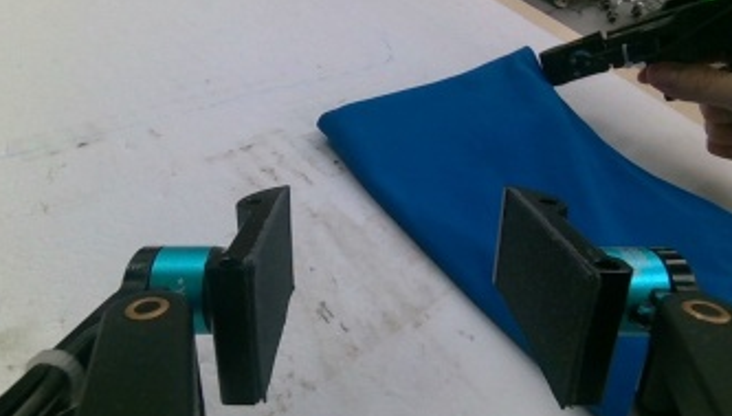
is the camera less than 100 mm away from the cloth at x=502, y=155
Write 1 for yes and 0 for no.
Answer: 0
What's the depth of point x=216, y=51 in this frame in millimetres? Number only.
Answer: 301
Please compare point x=669, y=412 and point x=139, y=133 and say which is nearer to the camera.
Answer: point x=669, y=412
Does the camera see point x=634, y=219 from a shorter distance than point x=513, y=395? Write 1 for yes and 0 for no.
Answer: 0
Camera-to-point x=100, y=225 range in millimetres? Number only.
Answer: 189
Give the depth of point x=69, y=60 relative to the camera. (Unit: millimetres) Number only.
Answer: 260
Based on this photo, what's the distance between the cloth at x=502, y=155 and point x=100, y=225 in millimetres? Number only.
Answer: 215
What is the distance between point x=139, y=133 and point x=216, y=51, measured point to point in millimetres? Number only.
Answer: 93
